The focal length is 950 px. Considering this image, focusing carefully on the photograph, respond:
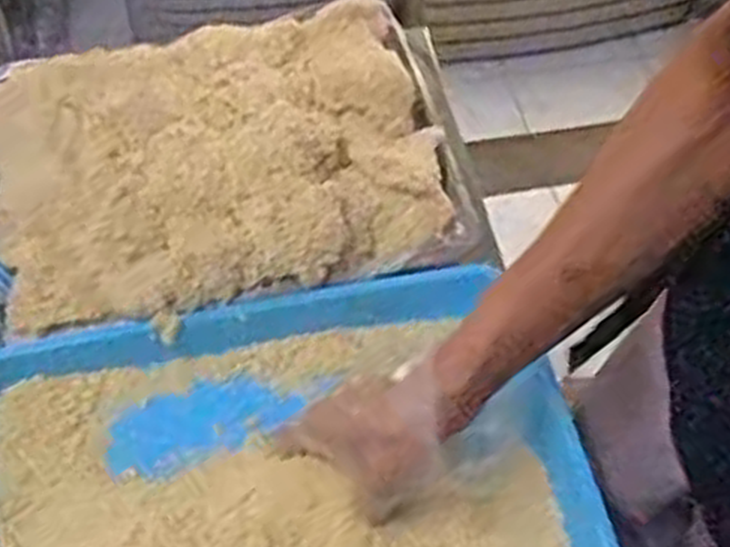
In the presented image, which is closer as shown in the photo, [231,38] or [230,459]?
[230,459]

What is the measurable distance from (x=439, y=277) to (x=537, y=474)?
6.32 inches

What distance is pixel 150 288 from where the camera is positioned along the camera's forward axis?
0.66 m

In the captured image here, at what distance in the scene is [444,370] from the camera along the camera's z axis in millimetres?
550

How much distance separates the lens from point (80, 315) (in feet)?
2.19

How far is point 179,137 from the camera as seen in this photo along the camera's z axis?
71.5 cm

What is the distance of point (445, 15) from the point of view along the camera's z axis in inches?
75.56

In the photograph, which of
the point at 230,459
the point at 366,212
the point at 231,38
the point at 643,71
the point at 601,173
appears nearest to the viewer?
the point at 601,173

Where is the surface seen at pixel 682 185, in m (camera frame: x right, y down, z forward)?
(0.167, -0.045, 0.523)

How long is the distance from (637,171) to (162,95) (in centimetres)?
38.3

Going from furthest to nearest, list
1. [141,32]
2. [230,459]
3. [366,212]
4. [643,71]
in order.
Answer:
[643,71] → [141,32] → [366,212] → [230,459]

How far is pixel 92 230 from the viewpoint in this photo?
0.68 metres

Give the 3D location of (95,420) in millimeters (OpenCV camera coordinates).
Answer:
(-196, 106, 670)

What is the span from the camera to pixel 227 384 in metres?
0.69

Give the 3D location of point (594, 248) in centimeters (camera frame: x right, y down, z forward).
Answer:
(12.5, -1.3, 53.4)

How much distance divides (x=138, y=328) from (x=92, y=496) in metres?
0.13

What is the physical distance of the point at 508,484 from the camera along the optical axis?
2.080ft

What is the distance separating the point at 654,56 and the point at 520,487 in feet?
5.37

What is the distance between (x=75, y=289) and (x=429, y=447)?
28.4 cm

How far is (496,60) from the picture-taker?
2065mm

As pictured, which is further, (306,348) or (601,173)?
(306,348)

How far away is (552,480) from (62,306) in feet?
1.18

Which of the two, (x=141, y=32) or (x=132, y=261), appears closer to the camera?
(x=132, y=261)
